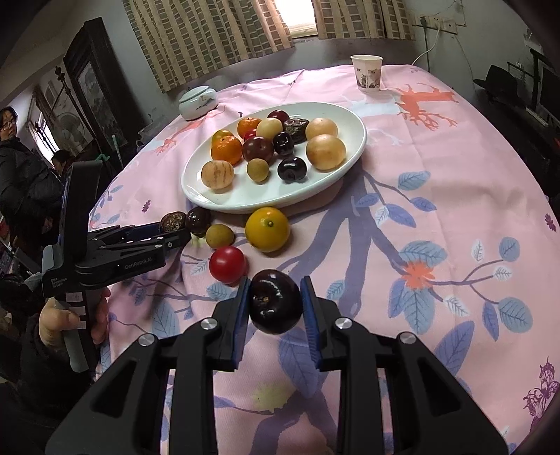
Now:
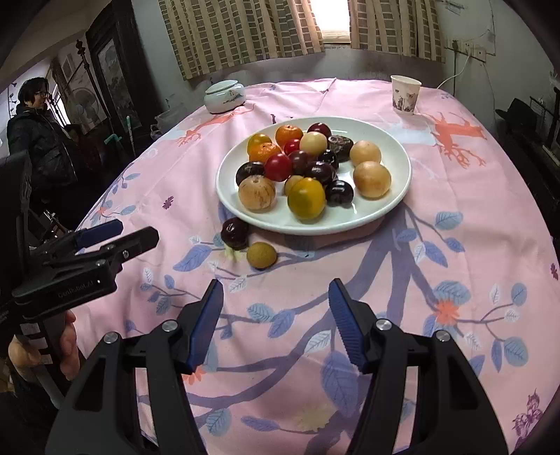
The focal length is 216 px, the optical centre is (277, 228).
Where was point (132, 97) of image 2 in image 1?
[115, 115]
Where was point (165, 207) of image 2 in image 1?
[143, 210]
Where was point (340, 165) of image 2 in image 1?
[298, 145]
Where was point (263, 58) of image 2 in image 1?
[235, 61]
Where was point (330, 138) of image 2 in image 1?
[286, 122]
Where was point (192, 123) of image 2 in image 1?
[169, 132]
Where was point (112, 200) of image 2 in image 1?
[100, 212]
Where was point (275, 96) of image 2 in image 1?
[245, 95]
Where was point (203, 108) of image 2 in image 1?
[179, 117]
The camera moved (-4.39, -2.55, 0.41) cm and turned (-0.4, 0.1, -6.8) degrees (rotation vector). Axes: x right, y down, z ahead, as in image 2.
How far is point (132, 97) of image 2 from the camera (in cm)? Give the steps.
In image 1: (115, 115)
Lens distortion: too large to triangulate
Estimated depth: about 112.3 cm
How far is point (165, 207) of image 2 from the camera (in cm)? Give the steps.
In image 1: (143, 210)
Lens distortion: too large to triangulate
Estimated depth: about 31.6 cm
